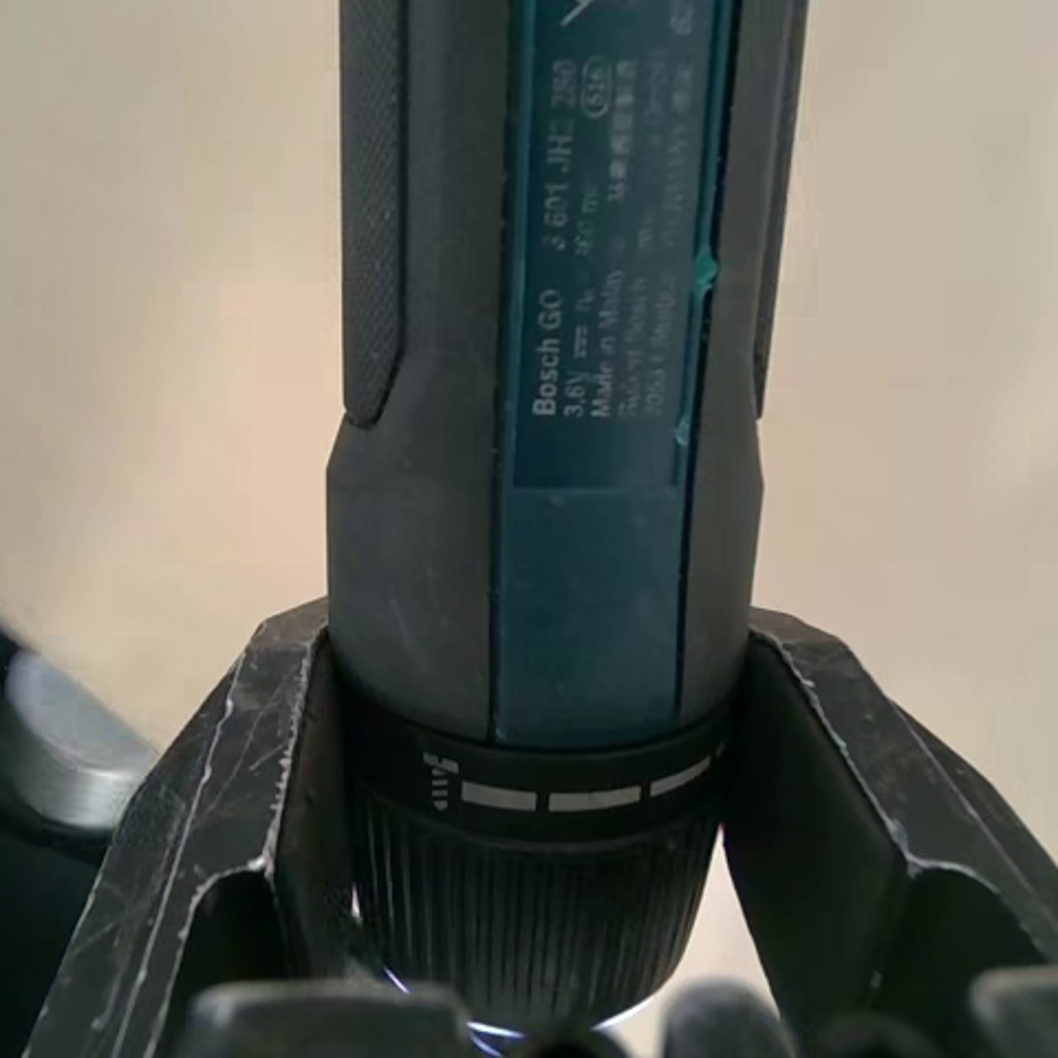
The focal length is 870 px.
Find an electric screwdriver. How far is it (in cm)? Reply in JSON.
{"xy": [565, 166], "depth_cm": 5.7}
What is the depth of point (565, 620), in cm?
6.5
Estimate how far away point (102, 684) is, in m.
0.184
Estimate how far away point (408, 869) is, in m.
0.077
